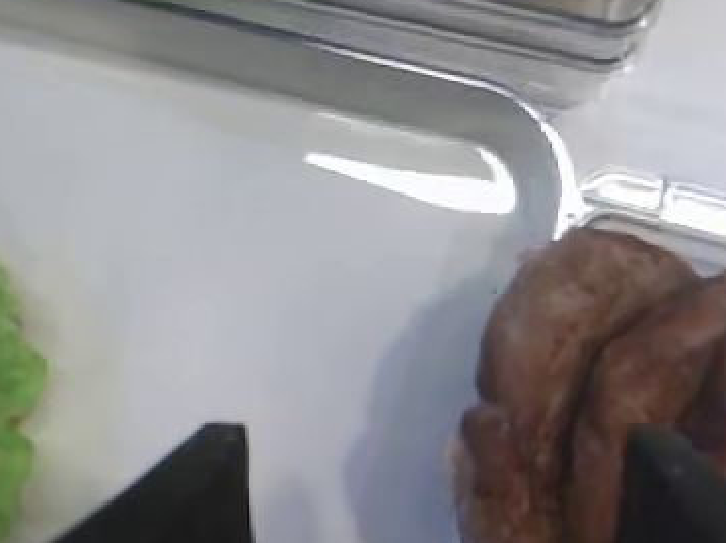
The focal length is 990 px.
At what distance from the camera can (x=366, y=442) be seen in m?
0.267

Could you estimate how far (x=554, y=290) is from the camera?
198 mm

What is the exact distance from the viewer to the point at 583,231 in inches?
8.33

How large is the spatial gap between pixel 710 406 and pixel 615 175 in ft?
0.294

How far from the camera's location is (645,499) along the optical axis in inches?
4.06

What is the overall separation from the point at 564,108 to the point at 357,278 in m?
0.075

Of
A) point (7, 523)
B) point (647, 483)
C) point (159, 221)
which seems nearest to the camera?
point (647, 483)

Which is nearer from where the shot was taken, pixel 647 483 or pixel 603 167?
pixel 647 483

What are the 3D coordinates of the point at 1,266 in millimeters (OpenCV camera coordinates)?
(-93, -1, 265)

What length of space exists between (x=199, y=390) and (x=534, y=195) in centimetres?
10.6

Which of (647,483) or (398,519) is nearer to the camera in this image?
(647,483)

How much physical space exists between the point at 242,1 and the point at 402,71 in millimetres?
44

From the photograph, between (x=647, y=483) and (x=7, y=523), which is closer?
(x=647, y=483)

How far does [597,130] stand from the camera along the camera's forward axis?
272mm

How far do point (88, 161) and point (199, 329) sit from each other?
57 mm

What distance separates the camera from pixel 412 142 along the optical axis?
276mm

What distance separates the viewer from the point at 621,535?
113mm

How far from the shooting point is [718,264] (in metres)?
0.261

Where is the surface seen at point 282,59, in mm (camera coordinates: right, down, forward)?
(-21, -57, 273)

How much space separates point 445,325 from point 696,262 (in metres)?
0.069

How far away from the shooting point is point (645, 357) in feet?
0.656

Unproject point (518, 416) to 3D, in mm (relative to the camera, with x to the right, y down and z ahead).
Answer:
(31, 29, 194)

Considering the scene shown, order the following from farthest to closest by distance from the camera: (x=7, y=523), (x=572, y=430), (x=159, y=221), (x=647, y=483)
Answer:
(x=159, y=221) → (x=7, y=523) → (x=572, y=430) → (x=647, y=483)
